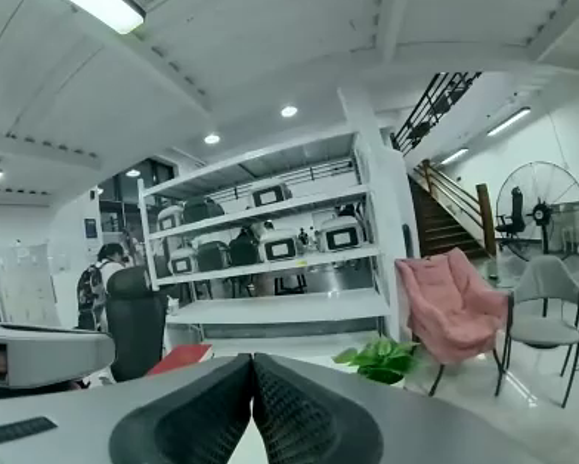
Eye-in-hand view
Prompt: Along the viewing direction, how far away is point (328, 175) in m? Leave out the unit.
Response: 7.52

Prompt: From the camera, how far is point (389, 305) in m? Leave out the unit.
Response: 1.52

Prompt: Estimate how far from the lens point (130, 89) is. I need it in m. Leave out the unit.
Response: 1.66

